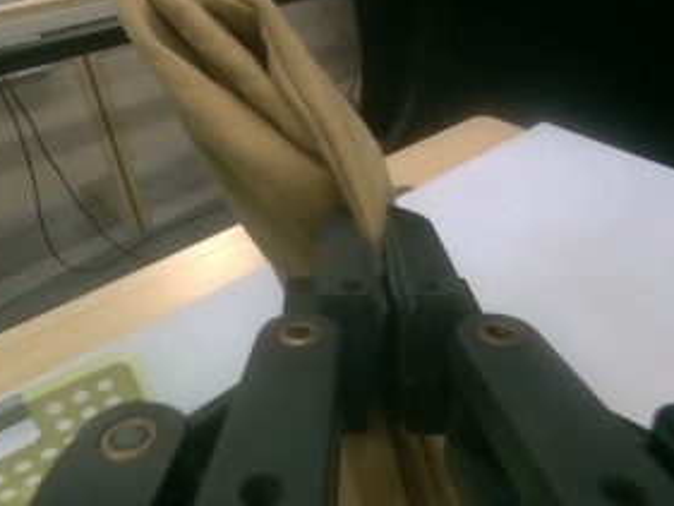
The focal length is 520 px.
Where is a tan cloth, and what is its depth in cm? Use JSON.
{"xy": [279, 133], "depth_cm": 12.0}
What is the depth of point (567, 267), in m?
0.482
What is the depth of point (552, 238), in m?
0.514
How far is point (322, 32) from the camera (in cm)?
178.4
